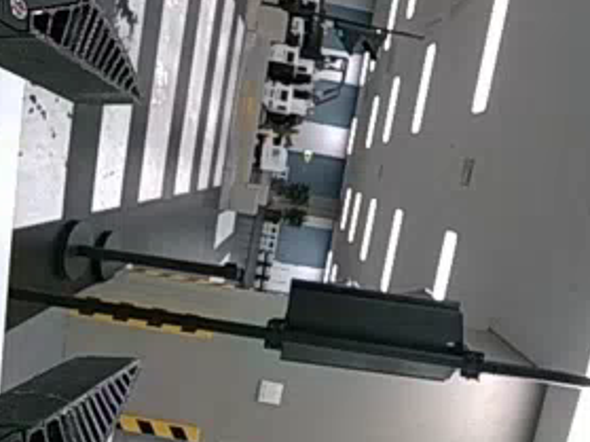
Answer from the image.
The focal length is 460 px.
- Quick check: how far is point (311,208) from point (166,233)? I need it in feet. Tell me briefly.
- Estimated: 25.3 ft.
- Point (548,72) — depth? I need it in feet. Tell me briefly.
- Maybe 10.5 ft.
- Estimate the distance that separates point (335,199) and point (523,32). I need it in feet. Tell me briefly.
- The distance is about 26.6 ft.
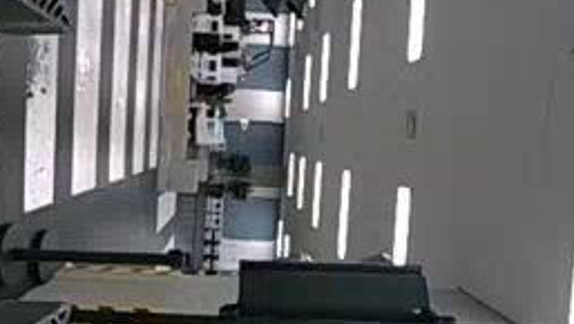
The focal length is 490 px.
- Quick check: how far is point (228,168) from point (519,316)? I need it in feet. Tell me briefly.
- Estimated: 30.0 ft.
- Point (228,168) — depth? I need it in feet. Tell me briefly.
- Maybe 37.5 ft.
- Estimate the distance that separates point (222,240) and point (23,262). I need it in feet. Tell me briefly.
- The distance is about 30.4 ft.
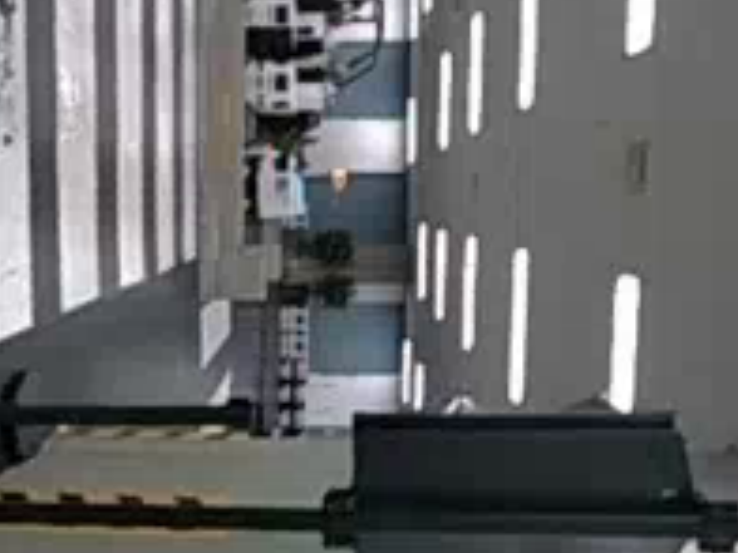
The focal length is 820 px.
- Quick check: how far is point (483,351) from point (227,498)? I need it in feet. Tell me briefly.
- Estimated: 18.3 ft.
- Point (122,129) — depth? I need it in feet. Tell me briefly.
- Maybe 13.8 ft.
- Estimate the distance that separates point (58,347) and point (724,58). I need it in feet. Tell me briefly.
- The distance is about 9.9 ft.
